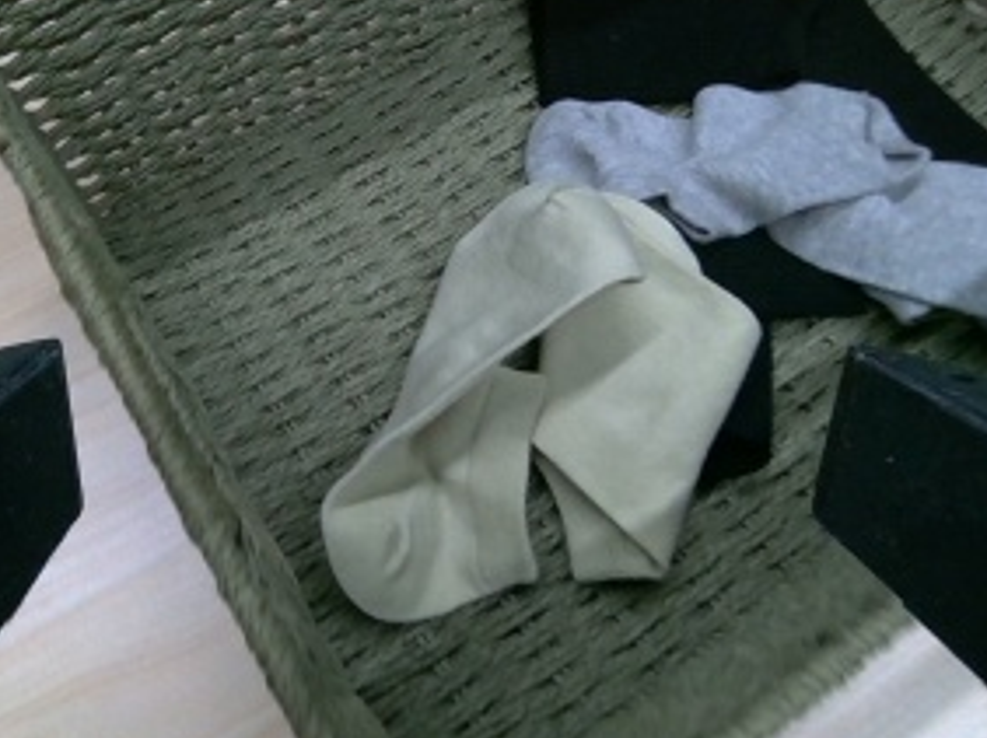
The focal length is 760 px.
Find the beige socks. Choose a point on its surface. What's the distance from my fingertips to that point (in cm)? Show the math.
Where the fingertips would meet: at (463, 380), depth ~ 11.2 cm
Beige socks: at (565, 403), depth ~ 24.5 cm
Ahead = object depth - fingertip depth = 24.5 - 11.2 = 13.3 cm
Right of the fingertips ~ 4.5 cm
Down from the fingertips ~ 1.0 cm
Total distance = sqrt(ahead**2 + right**2 + down**2) = sqrt(13.3**2 + 4.5**2 + 1.0**2) = 14.1 cm
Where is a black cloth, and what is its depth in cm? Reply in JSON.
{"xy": [705, 29], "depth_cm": 32.5}
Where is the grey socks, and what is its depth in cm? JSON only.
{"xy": [810, 187], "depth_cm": 26.5}
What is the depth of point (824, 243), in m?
0.27
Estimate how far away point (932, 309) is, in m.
0.26
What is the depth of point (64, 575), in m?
0.26
